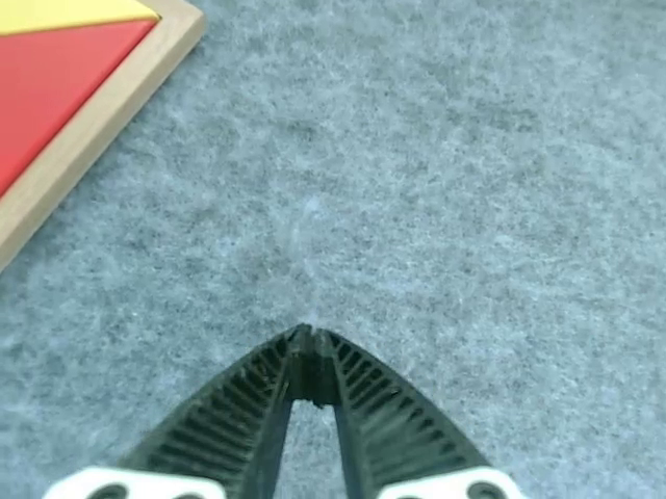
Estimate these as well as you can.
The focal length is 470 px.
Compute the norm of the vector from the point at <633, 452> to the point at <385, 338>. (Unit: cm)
8.8 centimeters
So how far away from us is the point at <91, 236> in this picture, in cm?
14.5 centimeters
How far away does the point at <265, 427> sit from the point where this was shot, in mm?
89 millimeters
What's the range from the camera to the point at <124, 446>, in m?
0.132 meters
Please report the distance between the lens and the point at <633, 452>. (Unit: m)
0.151 meters
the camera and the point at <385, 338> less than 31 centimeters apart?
yes
